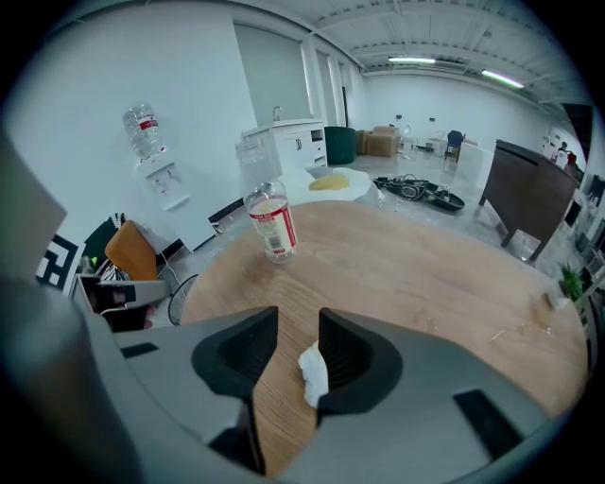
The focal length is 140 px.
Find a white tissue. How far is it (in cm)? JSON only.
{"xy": [312, 363], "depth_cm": 12.5}
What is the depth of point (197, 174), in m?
1.122
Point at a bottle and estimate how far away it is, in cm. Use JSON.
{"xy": [266, 198], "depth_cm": 18.1}
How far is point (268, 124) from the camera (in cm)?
108.9
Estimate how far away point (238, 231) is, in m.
1.216
